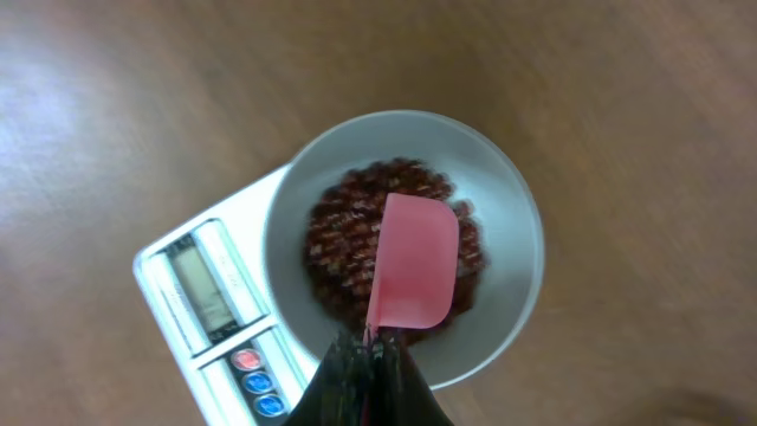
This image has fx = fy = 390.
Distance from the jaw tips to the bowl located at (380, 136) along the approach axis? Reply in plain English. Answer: Only counting the approach direction, the bowl located at (380, 136) is forward of the fingertip plane by 11 centimetres.
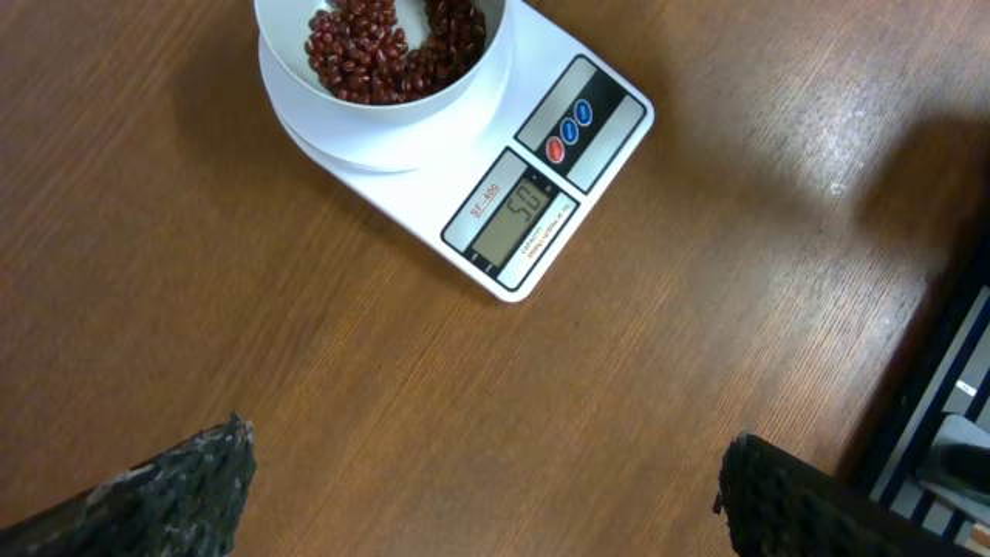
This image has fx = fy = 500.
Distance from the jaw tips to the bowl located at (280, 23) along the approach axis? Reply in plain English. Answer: Only counting the approach direction, the bowl located at (280, 23) is forward of the fingertip plane by 21 centimetres.
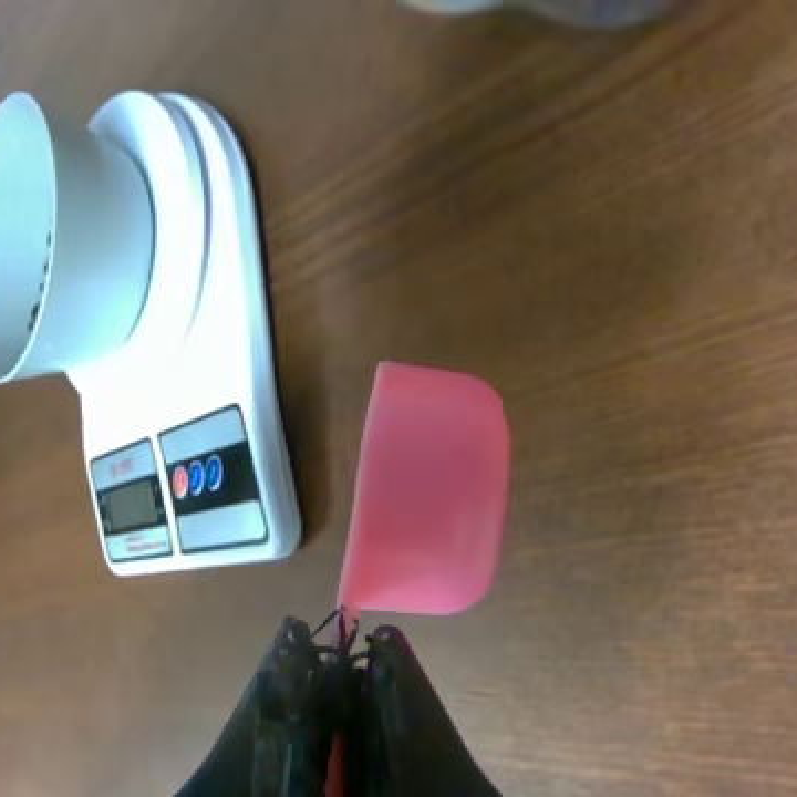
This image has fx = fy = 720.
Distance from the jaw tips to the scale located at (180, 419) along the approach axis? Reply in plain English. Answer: Only counting the approach direction, the scale located at (180, 419) is forward of the fingertip plane by 21 centimetres.
